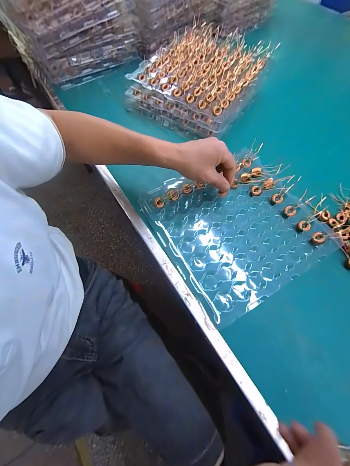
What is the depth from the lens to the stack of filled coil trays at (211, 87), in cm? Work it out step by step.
Edge pixels: (219, 26), (168, 128)
Real size across the line of sight ~ 31.2 cm
Apparent size = sqrt((219 - 168)**2 + (128 - 26)**2) = 114 px
Focal length ~ 190 px
Depth = focal length * real size / apparent size = 190 * 31.2 / 114 = 52.0 cm
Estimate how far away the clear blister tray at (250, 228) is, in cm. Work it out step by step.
Edge pixels: (176, 175), (260, 304)
Real size across the line of sight ~ 30.2 cm
Apparent size = sqrt((260 - 176)**2 + (304 - 175)**2) = 154 px
Depth = focal length * real size / apparent size = 190 * 30.2 / 154 = 37.3 cm
